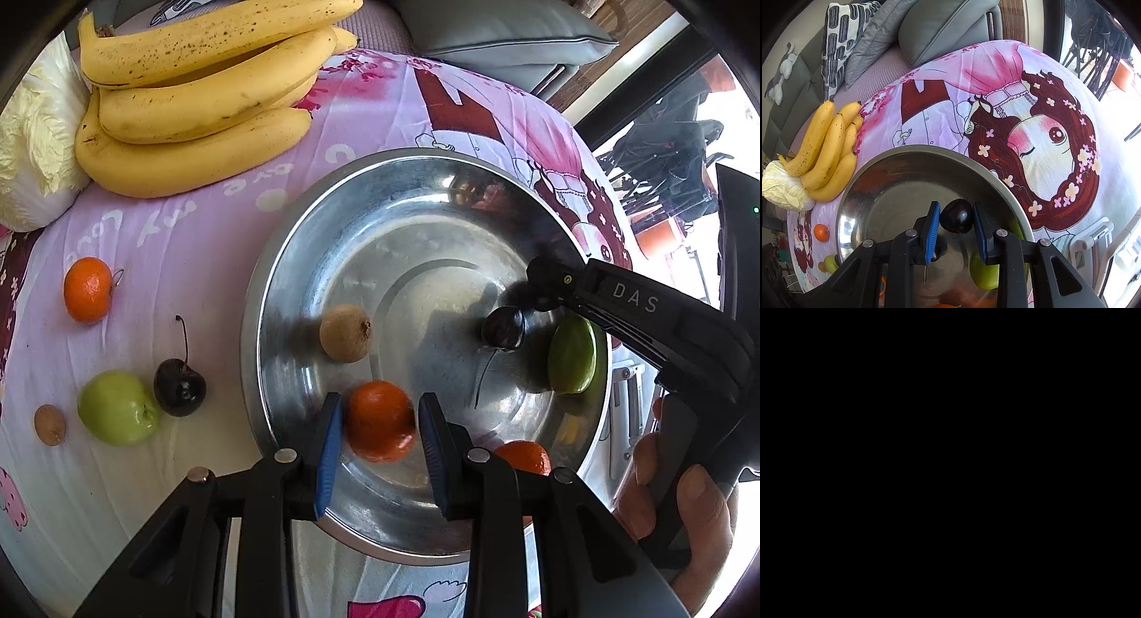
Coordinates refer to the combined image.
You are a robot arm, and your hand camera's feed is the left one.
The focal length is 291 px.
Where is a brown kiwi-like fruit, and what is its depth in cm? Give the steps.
Location: (345, 333)
Edge pixels: (345, 304), (345, 363)
Apparent size = 363 - 304 = 59 px
Actual size ≈ 2.7 cm
Depth = focal length · actual size / apparent size = 291 · 2.7 / 59 = 13.3 cm
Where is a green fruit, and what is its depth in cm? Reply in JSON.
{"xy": [572, 355], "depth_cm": 15.9}
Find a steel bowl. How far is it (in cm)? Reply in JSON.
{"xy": [293, 266], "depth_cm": 12.5}
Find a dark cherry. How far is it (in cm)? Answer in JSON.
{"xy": [503, 328], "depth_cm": 15.6}
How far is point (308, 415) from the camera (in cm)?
13.0
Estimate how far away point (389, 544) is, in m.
0.108
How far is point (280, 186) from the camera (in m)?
0.154
